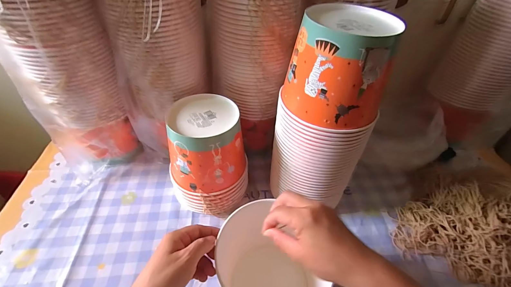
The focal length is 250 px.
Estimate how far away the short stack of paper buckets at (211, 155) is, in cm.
51.2
